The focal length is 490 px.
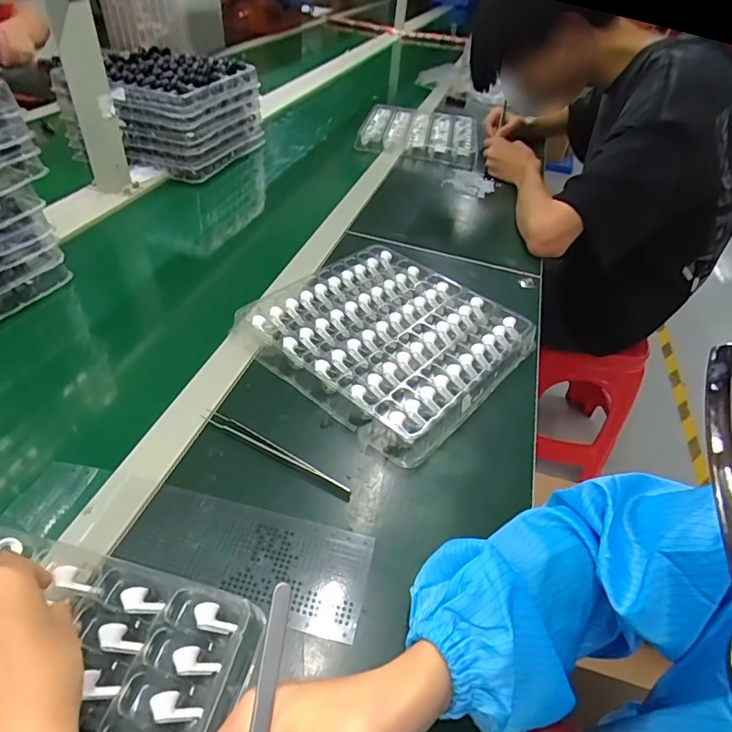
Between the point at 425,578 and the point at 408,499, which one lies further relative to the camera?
the point at 408,499

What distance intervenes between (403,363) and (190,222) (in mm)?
593

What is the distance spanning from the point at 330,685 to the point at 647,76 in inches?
33.30

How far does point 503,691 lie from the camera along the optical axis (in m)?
0.26

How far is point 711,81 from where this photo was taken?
0.73 meters

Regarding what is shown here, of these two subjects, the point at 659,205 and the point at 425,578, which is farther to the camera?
the point at 659,205

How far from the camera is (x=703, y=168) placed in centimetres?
78.0

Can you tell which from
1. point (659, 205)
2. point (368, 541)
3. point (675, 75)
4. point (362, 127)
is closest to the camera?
point (368, 541)

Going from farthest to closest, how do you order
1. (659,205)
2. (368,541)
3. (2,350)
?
1. (659,205)
2. (2,350)
3. (368,541)

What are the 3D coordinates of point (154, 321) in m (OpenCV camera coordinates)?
(-0.422, -0.089, 0.972)

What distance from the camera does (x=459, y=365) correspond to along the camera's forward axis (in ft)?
1.65

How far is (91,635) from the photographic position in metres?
0.29

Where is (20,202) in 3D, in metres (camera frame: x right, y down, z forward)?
(-0.385, -0.182, 0.542)

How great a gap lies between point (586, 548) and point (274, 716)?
0.22 m

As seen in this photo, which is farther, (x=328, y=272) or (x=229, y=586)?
(x=328, y=272)

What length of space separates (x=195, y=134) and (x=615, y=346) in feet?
3.08

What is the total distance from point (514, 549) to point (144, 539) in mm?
268

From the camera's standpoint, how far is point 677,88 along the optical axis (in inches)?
27.49

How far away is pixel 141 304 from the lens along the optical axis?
943 mm

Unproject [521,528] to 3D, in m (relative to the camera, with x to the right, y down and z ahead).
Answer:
(0.110, 0.115, 0.345)

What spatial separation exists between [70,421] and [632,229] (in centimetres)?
93.1

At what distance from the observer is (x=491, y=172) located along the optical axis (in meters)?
0.94

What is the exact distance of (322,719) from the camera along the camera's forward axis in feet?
0.76
